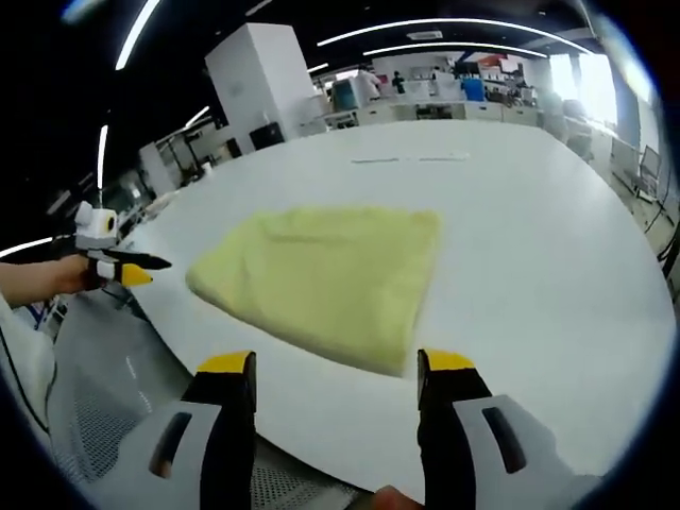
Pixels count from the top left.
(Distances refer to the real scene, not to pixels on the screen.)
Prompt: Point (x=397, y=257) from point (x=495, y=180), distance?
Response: 11.0 in

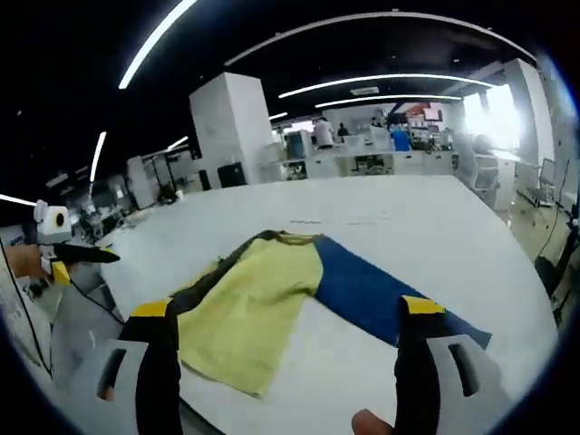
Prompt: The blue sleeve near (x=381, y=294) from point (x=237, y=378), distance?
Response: 10.2 in

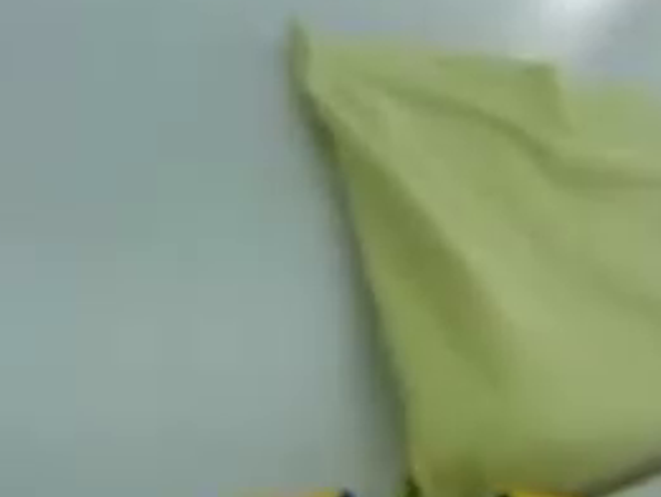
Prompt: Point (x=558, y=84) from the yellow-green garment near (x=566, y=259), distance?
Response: 5.0 in

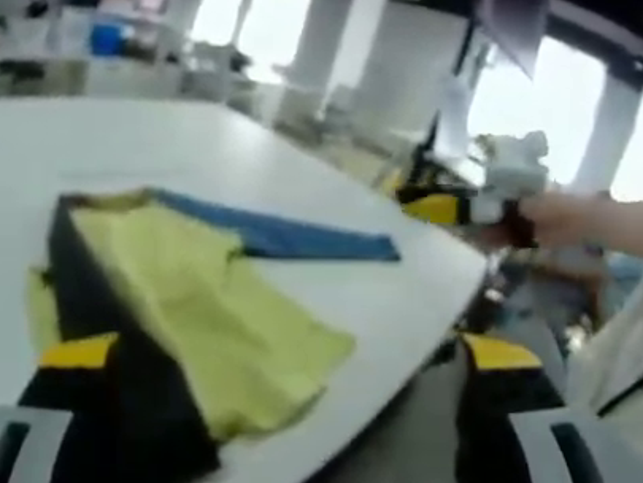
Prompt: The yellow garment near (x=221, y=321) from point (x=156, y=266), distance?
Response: 4.6 in

